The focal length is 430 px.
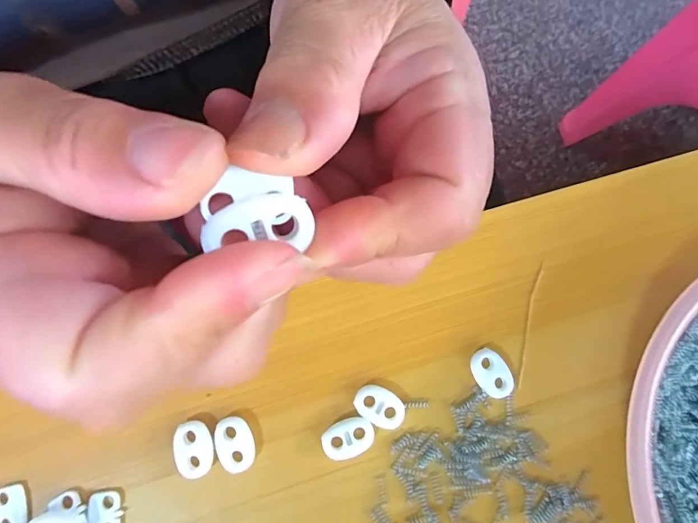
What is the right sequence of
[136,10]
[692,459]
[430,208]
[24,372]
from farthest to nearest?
1. [692,459]
2. [136,10]
3. [430,208]
4. [24,372]

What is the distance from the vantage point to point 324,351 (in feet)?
0.650

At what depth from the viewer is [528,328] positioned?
0.199 meters

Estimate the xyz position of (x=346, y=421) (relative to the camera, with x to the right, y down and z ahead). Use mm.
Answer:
(-1, 69, 187)

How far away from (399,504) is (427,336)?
0.072 m

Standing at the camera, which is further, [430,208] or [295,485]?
[295,485]

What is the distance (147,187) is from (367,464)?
0.155 meters

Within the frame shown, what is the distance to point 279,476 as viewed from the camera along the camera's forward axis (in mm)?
186

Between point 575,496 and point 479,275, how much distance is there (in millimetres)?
103

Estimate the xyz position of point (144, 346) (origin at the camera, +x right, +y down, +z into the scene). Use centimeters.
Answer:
(-3.3, 1.4, 7.1)

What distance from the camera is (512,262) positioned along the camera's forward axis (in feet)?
0.683

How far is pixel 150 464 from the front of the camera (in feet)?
0.612

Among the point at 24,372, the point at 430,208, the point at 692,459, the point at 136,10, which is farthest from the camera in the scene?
the point at 692,459

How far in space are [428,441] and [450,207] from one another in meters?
0.132

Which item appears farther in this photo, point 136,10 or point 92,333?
point 136,10

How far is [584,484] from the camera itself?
0.608 feet

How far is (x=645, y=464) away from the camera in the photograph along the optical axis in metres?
0.156

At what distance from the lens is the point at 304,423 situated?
0.190 metres

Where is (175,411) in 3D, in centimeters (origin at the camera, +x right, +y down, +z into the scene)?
(-7.5, 6.5, 19.0)

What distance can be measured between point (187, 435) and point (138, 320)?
0.442 feet

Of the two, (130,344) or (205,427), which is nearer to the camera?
(130,344)

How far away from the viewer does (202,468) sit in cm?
18.3

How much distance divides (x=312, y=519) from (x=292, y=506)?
0.40 inches
